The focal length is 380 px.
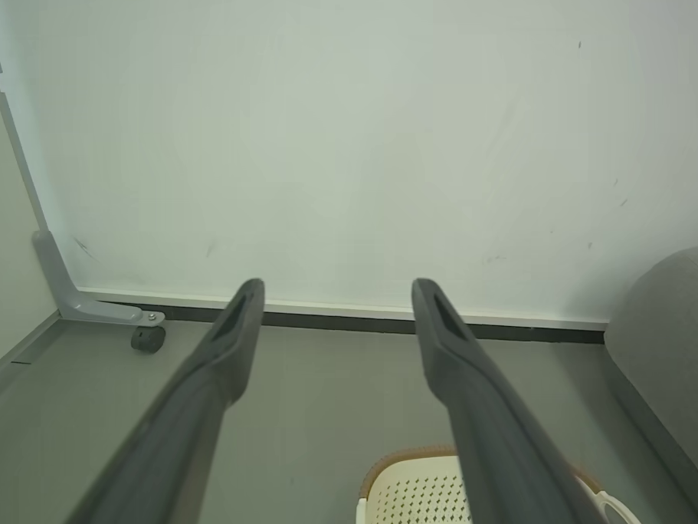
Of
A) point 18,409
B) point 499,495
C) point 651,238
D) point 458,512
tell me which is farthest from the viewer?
point 651,238

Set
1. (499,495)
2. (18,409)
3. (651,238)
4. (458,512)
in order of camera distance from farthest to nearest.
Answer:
(651,238)
(18,409)
(458,512)
(499,495)

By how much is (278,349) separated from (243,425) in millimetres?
189

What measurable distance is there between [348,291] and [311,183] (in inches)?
9.62

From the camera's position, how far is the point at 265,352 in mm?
764

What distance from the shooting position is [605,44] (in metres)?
0.582

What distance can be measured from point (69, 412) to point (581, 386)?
3.215 feet

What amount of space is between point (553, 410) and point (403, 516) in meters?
0.389

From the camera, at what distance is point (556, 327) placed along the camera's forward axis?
83.7 cm

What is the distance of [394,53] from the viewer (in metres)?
0.584

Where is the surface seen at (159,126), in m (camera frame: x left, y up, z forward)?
(0.322, 0.230, 0.621)

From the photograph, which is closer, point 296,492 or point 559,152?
point 296,492

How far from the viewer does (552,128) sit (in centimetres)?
64.3

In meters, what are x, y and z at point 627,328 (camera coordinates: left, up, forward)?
(-0.496, -0.119, 0.655)

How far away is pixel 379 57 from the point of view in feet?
1.923

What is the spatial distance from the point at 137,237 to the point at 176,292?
140 millimetres

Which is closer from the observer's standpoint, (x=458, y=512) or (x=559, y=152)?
(x=458, y=512)

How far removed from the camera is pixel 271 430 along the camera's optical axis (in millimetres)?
617

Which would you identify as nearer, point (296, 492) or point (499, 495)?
point (499, 495)

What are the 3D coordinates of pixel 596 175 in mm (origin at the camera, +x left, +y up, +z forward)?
(-451, 158, 684)

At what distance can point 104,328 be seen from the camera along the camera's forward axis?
2.499 ft

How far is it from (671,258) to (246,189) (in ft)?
2.442

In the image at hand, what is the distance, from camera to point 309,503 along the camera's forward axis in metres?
0.524
